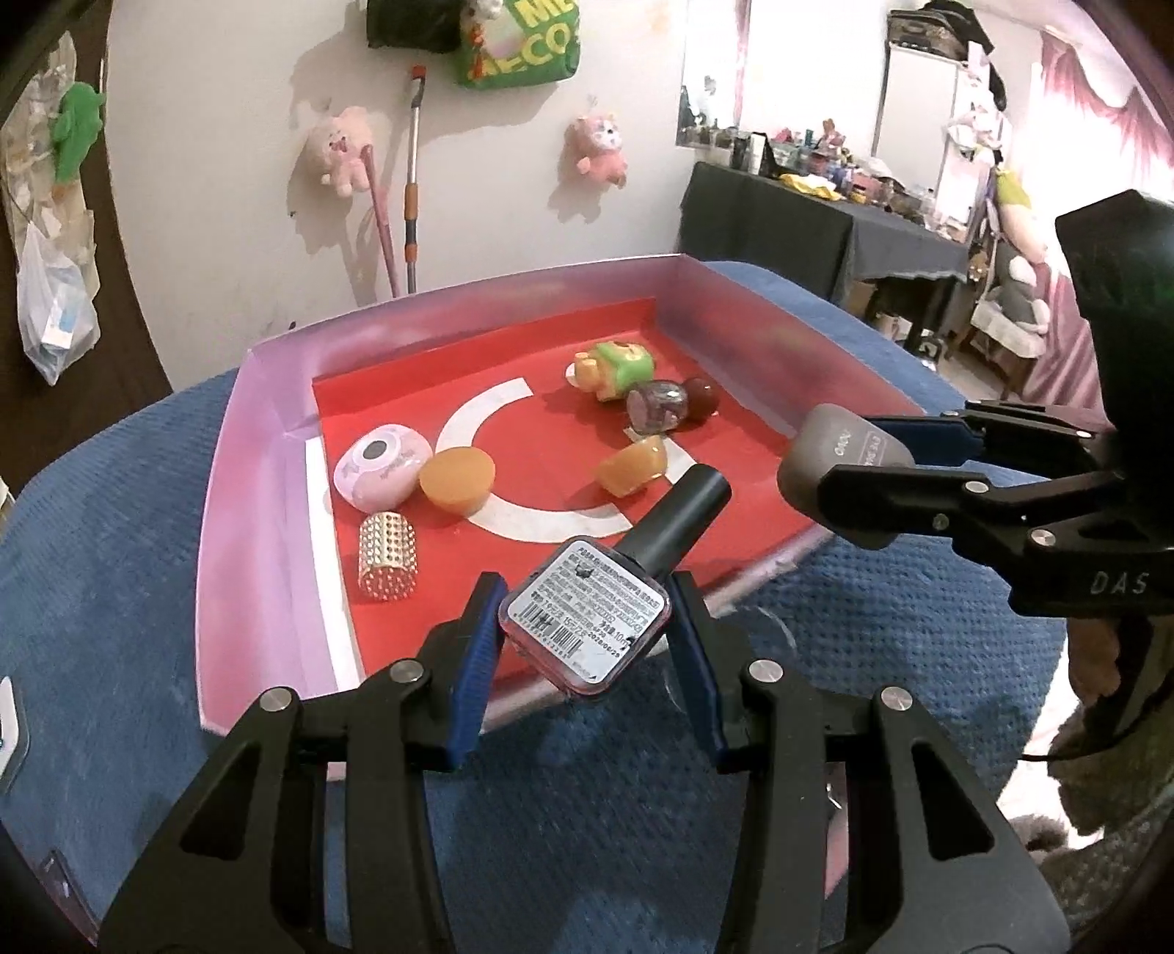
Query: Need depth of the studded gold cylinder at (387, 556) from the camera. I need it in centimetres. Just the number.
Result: 16.7
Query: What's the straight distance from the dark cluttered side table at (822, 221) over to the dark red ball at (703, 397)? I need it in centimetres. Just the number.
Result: 112.6
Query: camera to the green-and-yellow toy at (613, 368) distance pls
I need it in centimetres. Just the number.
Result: 25.6
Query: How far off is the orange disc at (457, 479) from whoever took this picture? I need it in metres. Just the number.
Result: 0.210
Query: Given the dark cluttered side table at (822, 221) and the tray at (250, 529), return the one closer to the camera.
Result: tray
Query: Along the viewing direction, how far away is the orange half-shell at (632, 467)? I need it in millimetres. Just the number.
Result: 211
